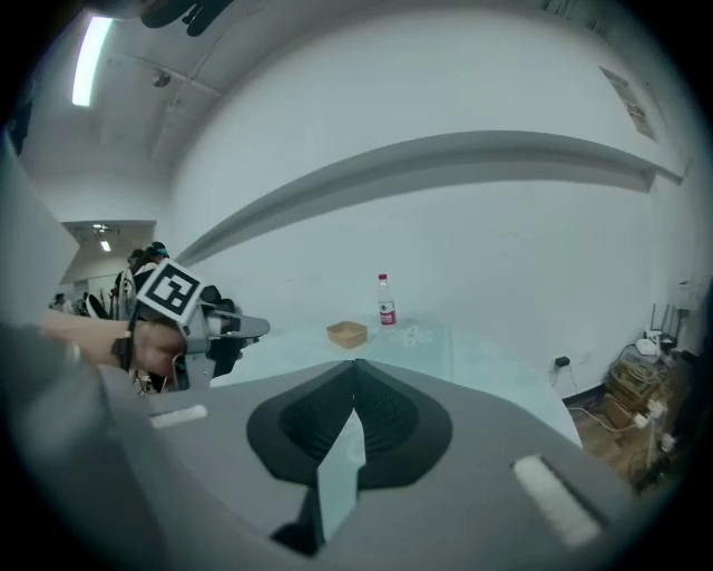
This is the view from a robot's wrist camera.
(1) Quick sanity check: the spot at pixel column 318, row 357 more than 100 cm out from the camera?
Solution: Nope.
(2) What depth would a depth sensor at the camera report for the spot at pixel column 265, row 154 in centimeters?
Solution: 79.5
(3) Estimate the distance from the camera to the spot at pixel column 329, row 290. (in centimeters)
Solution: 95.0
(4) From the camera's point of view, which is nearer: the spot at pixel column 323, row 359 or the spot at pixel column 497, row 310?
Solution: spot at pixel column 323, row 359
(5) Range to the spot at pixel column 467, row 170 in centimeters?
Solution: 61.5
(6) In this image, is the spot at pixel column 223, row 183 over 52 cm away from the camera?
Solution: Yep.
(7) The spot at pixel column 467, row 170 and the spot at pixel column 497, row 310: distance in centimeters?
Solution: 67.3
